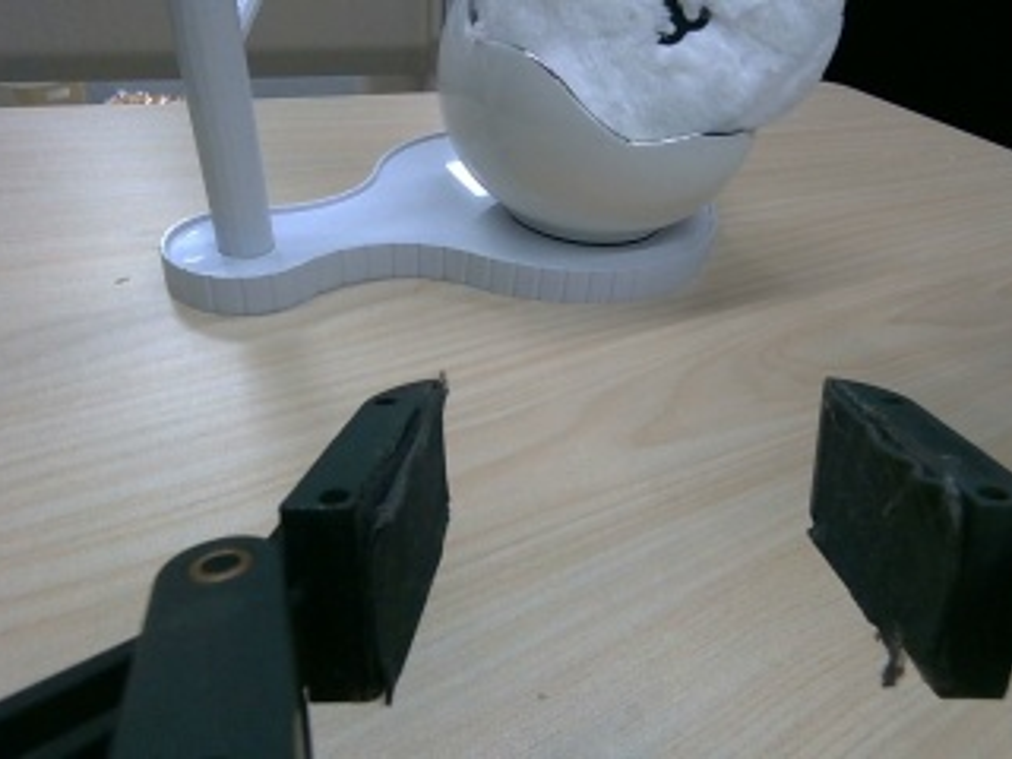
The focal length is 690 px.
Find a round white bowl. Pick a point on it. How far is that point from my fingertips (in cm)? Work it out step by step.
Where the fingertips would meet: pixel (637, 425), depth ≈ 11.4 cm
Round white bowl: pixel (589, 159), depth ≈ 24.7 cm
Ahead = object depth - fingertip depth = 24.7 - 11.4 = 13.3 cm
Right of the fingertips ≈ -0.6 cm
Down from the fingertips ≈ -8.7 cm
Distance = √(ahead² + right² + down²) = √(13.3² + (-0.6)² + (-8.7)²) = 15.9 cm
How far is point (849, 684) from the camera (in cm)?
16.3
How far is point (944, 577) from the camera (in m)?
0.07
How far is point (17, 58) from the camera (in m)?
1.19
